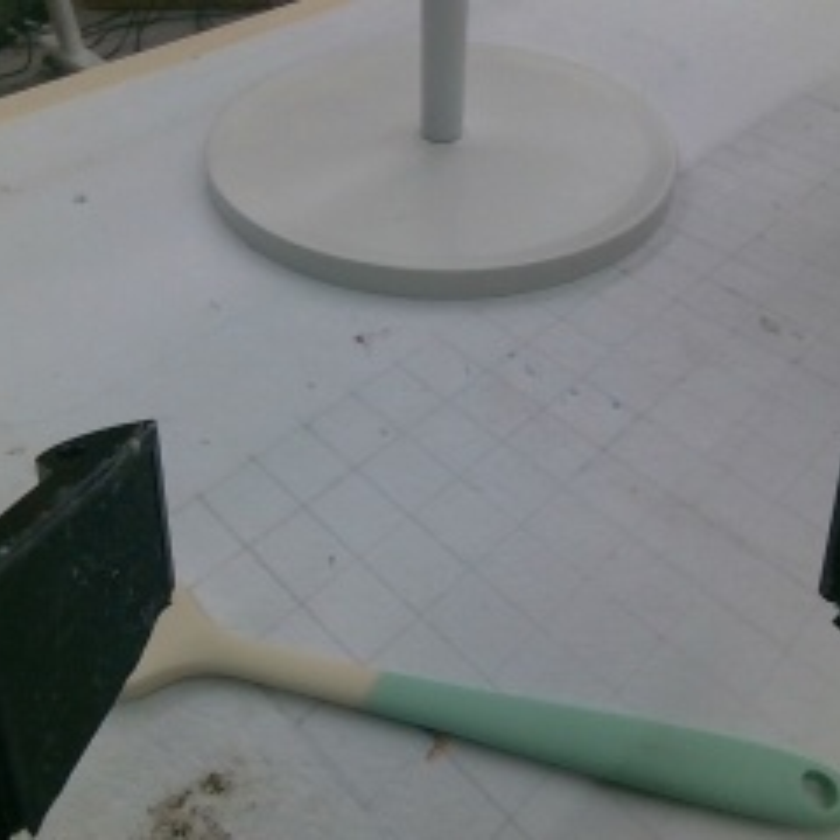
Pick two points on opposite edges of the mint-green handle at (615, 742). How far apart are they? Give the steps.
True size ≈ 1.5 cm
Opposite edges: (607, 779), (623, 714)
Size in the image = sqrt((623 - 607)^2 + (779 - 714)^2) = 67 px
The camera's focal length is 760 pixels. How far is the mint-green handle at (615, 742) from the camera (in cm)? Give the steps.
Depth = focal length * true size / size in the image = 760 * 1.5 / 67 = 17.0 cm
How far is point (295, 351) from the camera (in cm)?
25.9
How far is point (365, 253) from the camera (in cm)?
27.8
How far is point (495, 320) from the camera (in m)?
0.271
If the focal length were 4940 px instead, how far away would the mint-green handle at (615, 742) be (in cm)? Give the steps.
Depth = focal length * true size / size in the image = 4940 * 1.5 / 67 = 110.6 cm
